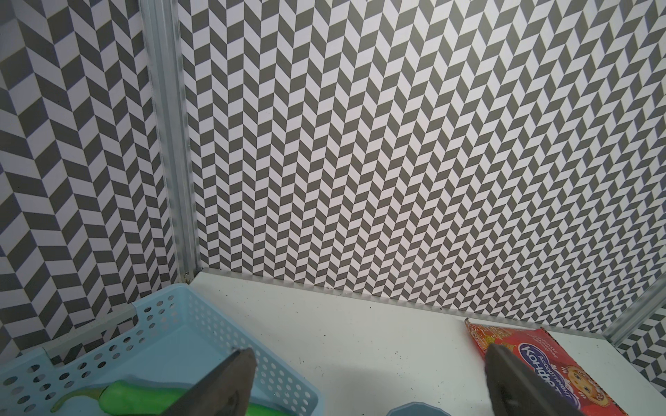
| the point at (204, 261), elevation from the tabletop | 0mm |
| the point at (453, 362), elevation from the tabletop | 0mm |
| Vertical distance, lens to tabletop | 429mm |
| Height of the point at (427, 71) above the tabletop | 459mm |
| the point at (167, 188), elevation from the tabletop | 170mm |
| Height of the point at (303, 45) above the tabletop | 444mm |
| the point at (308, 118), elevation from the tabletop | 347mm |
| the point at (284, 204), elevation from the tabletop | 181mm |
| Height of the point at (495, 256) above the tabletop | 170mm |
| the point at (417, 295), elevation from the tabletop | 20mm |
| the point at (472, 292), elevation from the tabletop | 60mm |
